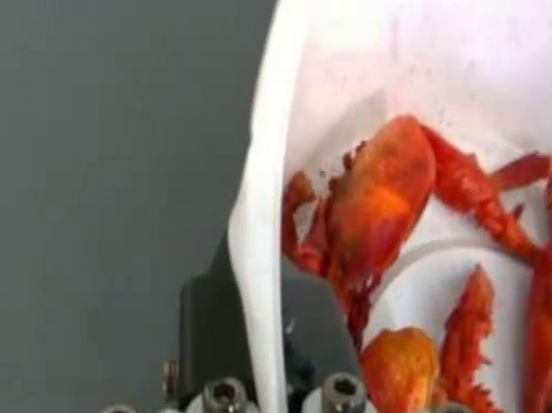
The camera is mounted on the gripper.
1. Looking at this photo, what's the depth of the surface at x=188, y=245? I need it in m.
I'd say 0.210 meters.
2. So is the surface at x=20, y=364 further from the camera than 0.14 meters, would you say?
yep
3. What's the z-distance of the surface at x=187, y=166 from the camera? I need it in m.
Roughly 0.225 meters.
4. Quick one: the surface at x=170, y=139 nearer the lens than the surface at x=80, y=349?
nope
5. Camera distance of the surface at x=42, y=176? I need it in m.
0.209 meters or so.
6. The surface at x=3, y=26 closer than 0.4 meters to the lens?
yep
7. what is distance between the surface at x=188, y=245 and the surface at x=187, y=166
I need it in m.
Approximately 0.029 meters.
